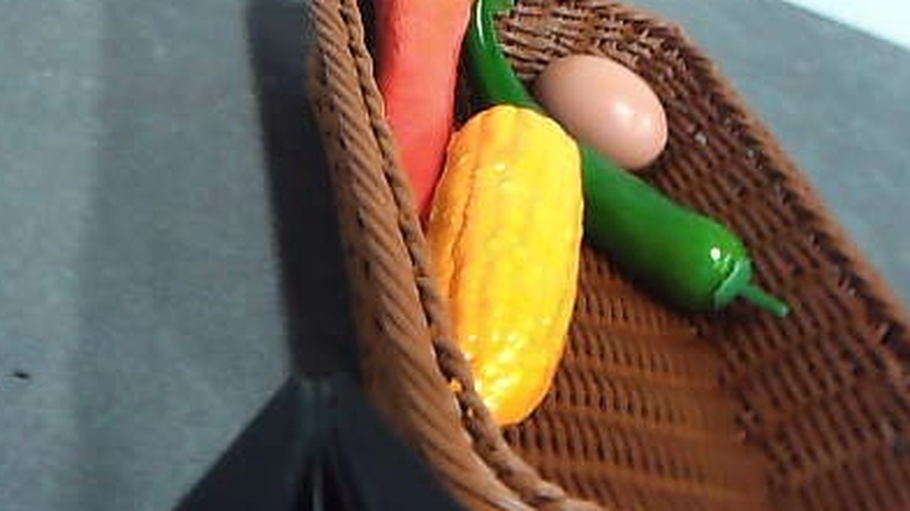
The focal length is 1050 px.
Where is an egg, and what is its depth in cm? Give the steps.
Position in the image: (603, 109)
Edges: (547, 67), (664, 145)
Span in pixels = sqrt((664 - 547)**2 + (145 - 67)**2) = 141 px
Physical span ~ 5.9 cm
Depth = focal length * physical span / span in pixels = 1050 * 5.9 / 141 = 43.9 cm
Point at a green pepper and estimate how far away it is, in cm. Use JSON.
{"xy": [637, 225], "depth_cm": 38.2}
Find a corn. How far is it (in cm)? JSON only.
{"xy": [505, 255], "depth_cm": 29.3}
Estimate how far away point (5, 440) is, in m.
0.250
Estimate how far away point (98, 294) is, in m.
0.299
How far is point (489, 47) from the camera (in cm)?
43.5
